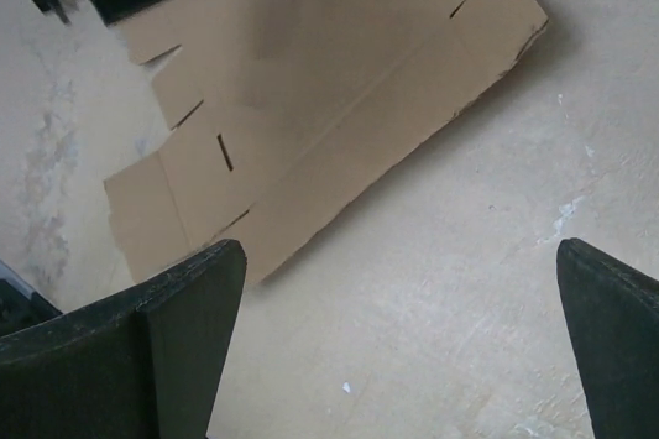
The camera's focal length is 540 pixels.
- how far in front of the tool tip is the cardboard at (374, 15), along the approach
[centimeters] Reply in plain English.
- The along-axis distance from the fingertips to the cardboard at (374, 15) works out to 18.0 centimeters.
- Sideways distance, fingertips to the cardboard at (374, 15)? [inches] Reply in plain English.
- For the fingers to line up with the cardboard at (374, 15), the hand should shift 0.6 inches to the left.
